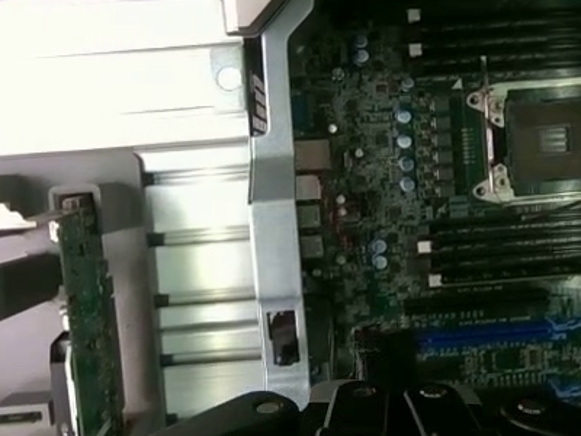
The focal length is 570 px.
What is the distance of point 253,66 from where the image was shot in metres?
0.216

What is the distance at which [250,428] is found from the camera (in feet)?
0.318

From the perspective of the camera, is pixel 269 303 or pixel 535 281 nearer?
pixel 269 303

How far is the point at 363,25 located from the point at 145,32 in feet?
0.463

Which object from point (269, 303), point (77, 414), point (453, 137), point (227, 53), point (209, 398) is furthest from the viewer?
point (209, 398)

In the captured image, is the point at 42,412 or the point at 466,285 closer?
the point at 466,285

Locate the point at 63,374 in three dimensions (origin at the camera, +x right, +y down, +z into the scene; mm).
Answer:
(-116, 80, 311)

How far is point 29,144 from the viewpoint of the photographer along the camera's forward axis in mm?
388

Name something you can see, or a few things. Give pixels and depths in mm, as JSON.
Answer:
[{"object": "gpu", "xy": [87, 321], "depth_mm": 325}]

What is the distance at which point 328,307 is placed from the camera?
1.123 ft

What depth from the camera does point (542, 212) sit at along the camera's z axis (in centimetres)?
33.9

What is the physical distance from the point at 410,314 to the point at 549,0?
0.211 m

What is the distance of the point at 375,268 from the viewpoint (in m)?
0.353

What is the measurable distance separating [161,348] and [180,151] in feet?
0.424

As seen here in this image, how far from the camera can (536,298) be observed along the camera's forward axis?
1.121ft

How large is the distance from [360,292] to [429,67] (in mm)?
145

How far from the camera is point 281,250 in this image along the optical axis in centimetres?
20.5

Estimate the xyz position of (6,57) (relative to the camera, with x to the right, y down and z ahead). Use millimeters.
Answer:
(-183, -105, 384)
